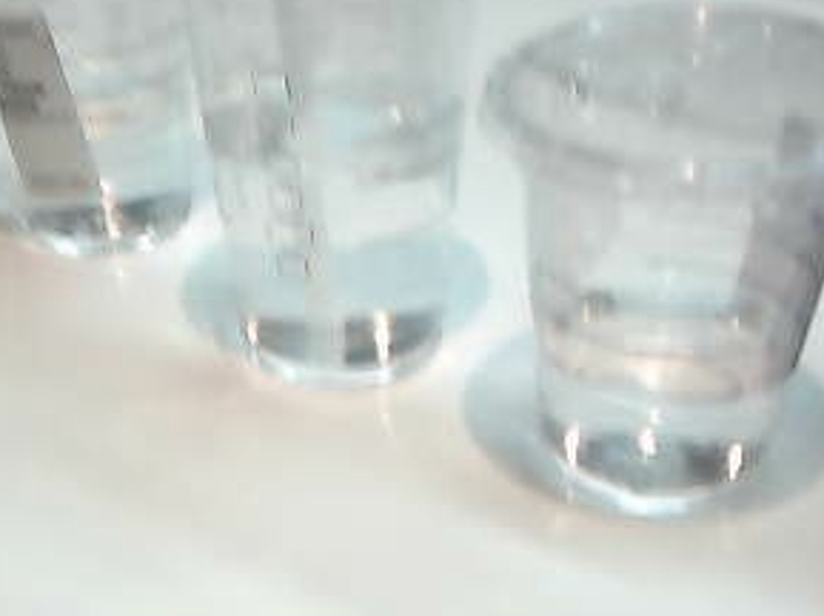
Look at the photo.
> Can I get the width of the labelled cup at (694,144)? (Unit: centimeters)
7.8 centimeters
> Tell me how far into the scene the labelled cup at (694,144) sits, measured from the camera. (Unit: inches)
10.7 inches
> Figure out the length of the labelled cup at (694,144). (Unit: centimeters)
11.3 centimeters
